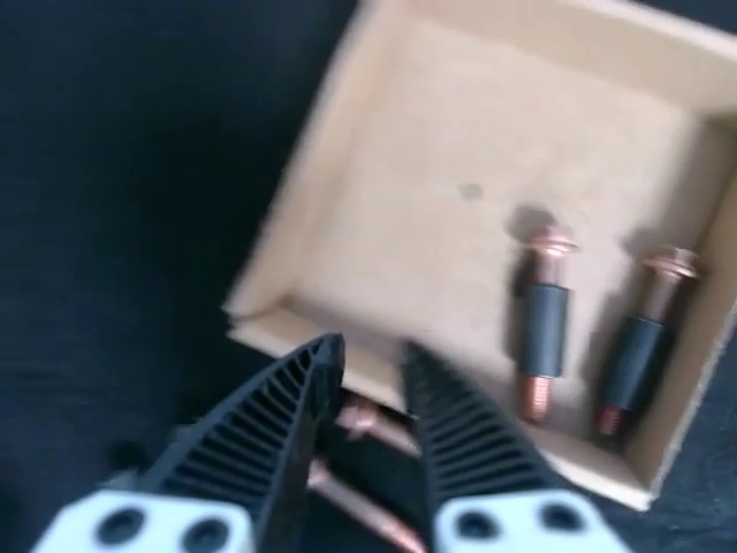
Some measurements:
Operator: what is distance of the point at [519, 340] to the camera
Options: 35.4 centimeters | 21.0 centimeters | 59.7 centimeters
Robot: 21.0 centimeters
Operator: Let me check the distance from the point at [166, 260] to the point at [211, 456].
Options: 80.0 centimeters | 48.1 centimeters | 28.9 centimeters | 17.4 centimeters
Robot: 17.4 centimeters
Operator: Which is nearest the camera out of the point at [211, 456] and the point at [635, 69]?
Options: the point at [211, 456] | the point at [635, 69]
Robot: the point at [211, 456]
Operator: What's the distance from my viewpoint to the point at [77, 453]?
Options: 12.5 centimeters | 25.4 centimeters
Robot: 25.4 centimeters
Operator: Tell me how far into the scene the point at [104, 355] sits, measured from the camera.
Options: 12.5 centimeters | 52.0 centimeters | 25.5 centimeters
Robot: 25.5 centimeters
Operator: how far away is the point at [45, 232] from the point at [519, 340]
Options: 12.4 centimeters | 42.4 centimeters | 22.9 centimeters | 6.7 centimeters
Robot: 22.9 centimeters
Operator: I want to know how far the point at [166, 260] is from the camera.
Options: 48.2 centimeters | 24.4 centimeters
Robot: 24.4 centimeters
